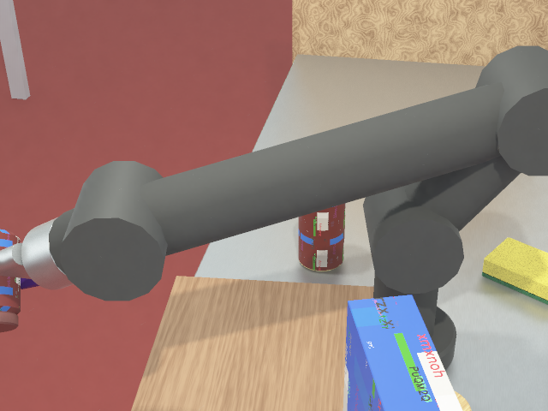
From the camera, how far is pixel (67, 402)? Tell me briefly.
By my estimate, pixel (67, 402) is 229 centimeters from the camera.
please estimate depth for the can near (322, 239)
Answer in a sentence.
In this image, the depth of the can near (322, 239) is roughly 118 centimeters.
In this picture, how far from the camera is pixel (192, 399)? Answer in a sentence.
From the viewpoint of this photo, pixel (192, 399) is 101 centimeters away.
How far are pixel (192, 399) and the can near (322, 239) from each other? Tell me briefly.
From pixel (192, 399) to the can near (322, 239) it is 30 centimeters.
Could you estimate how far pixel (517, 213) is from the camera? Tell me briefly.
Pixel (517, 213) has a depth from the camera of 134 centimeters.
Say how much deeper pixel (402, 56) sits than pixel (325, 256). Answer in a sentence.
Along the optical axis, pixel (402, 56) is offset behind pixel (325, 256) by 66 centimeters.
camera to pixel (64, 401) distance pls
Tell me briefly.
By my estimate, pixel (64, 401) is 229 centimeters from the camera.
